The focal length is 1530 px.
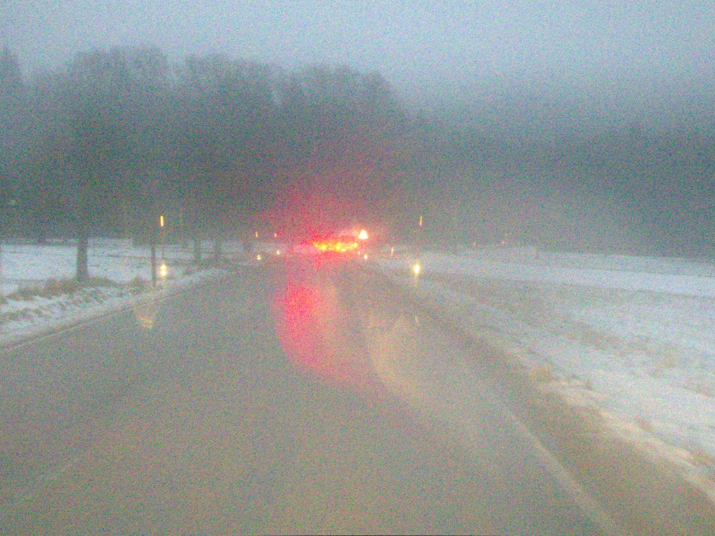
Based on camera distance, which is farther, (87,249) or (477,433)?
(87,249)

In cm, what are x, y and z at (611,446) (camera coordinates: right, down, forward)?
(191, 133, 1150)

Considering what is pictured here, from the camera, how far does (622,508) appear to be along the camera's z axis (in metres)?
8.89

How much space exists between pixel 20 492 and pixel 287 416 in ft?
14.0

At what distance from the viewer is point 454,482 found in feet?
31.5

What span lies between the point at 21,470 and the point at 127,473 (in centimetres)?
78

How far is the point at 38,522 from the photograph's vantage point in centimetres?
839

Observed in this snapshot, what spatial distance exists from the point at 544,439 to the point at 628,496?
266 centimetres

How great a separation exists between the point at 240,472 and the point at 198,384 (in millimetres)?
6120

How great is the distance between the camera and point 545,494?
367 inches

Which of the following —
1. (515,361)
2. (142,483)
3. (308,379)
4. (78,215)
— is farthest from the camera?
(78,215)

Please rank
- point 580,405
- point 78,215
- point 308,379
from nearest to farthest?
point 580,405, point 308,379, point 78,215

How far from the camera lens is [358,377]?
16.8 meters

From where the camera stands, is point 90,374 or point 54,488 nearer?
point 54,488

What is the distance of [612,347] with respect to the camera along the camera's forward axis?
25165 millimetres

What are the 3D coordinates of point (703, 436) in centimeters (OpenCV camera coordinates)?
(292, 142, 1294)

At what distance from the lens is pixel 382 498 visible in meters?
9.19

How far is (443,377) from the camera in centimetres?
1724

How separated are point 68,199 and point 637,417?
43.3 metres

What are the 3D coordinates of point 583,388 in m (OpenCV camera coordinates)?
(2.37, 1.26, 16.03)

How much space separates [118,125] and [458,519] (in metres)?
46.3

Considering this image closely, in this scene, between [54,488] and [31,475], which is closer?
[54,488]

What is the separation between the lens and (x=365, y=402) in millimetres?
14423
